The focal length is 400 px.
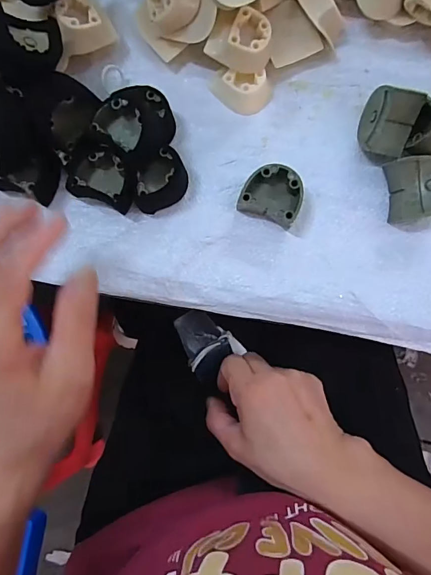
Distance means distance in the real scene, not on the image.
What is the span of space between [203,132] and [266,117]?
0.054 metres

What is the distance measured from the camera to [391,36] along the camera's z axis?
1.112 feet

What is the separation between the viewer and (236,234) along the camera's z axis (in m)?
0.321

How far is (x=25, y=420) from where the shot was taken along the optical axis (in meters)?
0.194

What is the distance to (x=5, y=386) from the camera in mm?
186

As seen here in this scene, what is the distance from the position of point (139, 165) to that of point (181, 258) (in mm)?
78

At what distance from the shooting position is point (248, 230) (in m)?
0.322

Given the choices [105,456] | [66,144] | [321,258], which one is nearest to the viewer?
[66,144]

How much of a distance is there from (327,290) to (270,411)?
0.334 feet

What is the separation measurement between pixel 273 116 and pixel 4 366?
0.903ft

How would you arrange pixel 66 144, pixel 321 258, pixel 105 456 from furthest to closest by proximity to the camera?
1. pixel 105 456
2. pixel 321 258
3. pixel 66 144

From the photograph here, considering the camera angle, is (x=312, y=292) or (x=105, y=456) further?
(x=105, y=456)

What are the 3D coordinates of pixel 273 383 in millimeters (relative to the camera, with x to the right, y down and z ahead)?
(43, 73, 308)

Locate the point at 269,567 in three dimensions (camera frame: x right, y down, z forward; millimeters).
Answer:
(26, 140, 205)

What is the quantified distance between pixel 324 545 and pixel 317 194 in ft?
0.780

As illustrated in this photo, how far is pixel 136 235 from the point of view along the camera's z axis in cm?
32.1

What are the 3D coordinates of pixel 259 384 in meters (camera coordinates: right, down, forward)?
(0.033, 0.074, 0.308)

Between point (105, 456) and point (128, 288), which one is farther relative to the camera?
point (105, 456)

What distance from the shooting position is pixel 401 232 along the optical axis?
32.0cm

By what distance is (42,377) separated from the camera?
0.195 meters

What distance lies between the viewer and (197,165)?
1.069ft

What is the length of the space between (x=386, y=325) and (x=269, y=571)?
190 mm
